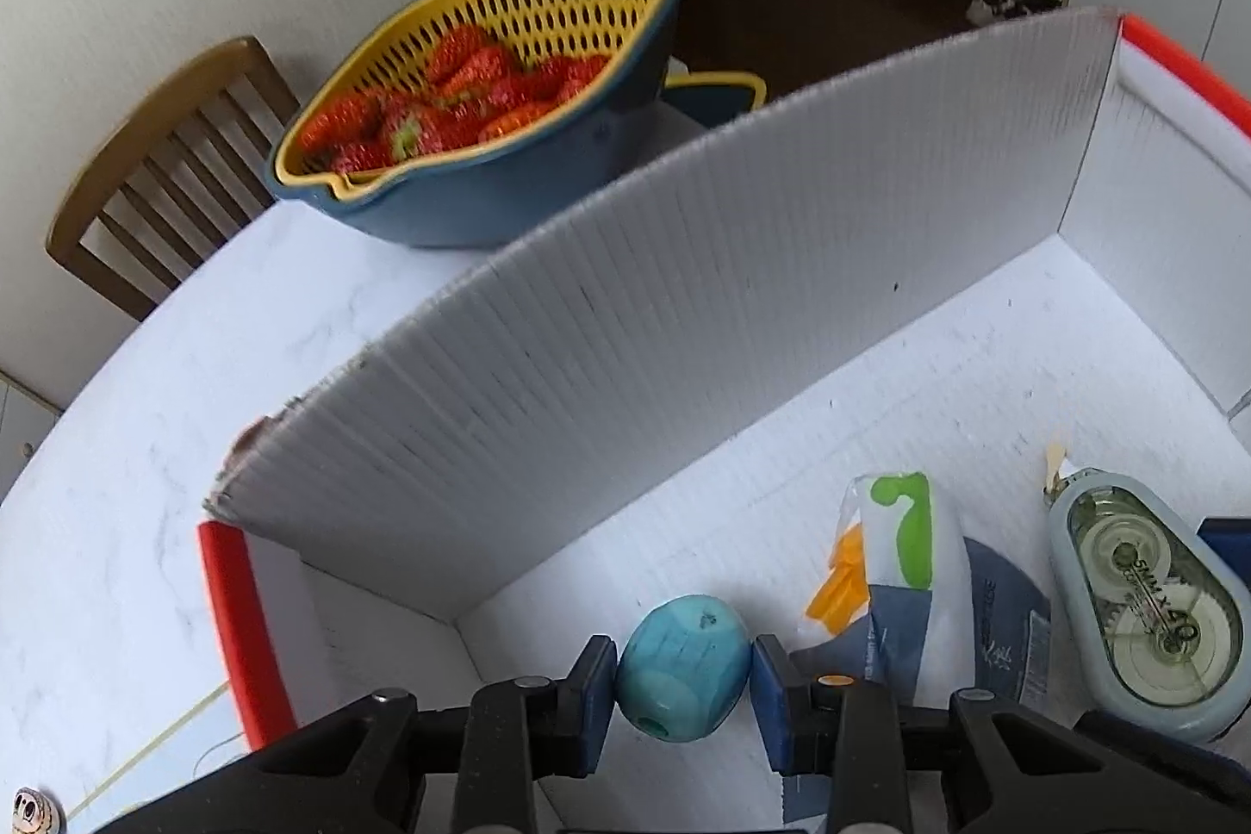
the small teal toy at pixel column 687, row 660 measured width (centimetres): 2.8
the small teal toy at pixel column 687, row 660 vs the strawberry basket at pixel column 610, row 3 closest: small teal toy
